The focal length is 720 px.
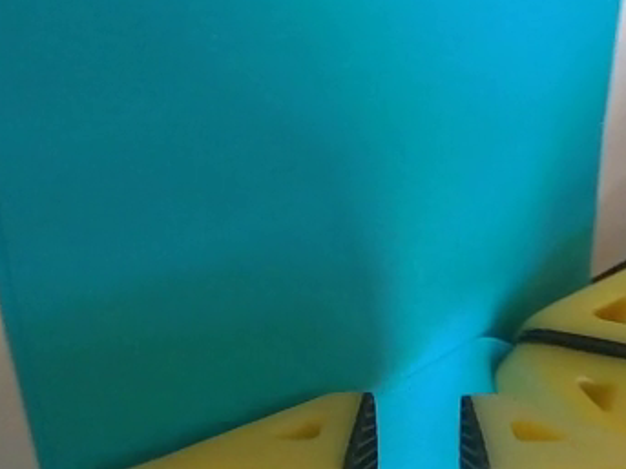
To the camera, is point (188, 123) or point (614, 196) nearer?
point (188, 123)

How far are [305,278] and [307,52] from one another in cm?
2.6

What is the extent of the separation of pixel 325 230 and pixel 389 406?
0.102 feet

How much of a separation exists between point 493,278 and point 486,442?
0.040 metres

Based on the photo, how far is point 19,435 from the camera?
71 mm

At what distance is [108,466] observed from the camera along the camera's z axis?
0.253ft

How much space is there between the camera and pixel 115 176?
0.068 metres

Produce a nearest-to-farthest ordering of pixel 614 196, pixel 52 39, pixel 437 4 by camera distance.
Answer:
1. pixel 52 39
2. pixel 437 4
3. pixel 614 196

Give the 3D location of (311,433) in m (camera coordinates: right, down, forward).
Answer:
(0.000, 0.022, 0.083)

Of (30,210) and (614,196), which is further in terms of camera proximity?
(614,196)

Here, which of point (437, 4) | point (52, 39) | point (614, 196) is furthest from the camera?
point (614, 196)

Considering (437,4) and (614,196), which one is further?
(614,196)

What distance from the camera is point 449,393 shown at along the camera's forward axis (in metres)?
0.111

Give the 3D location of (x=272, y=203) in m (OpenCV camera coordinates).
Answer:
(-0.004, -0.003, 0.080)

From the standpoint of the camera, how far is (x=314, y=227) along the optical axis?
3.32 inches

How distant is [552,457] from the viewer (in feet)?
0.235

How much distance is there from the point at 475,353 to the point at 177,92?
2.59 inches

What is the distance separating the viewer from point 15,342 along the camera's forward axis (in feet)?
0.222

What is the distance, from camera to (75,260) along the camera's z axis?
0.068 metres

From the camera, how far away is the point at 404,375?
10.4cm

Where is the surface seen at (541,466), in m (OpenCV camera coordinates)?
(0.022, 0.023, 0.070)

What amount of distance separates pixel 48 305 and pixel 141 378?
0.013m
